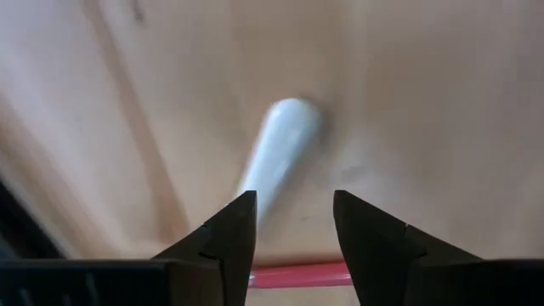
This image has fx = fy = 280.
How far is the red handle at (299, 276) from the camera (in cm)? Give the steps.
Physical size ≈ 1.3 cm
Edges: (299, 264), (300, 286)
Size in the image = sqrt((300 - 299)^2 + (286 - 264)^2) = 22 px
Depth = focal length * physical size / size in the image = 280 * 1.3 / 22 = 16.5 cm
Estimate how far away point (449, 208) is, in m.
0.126
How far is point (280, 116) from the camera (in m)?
0.106
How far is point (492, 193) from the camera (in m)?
0.119
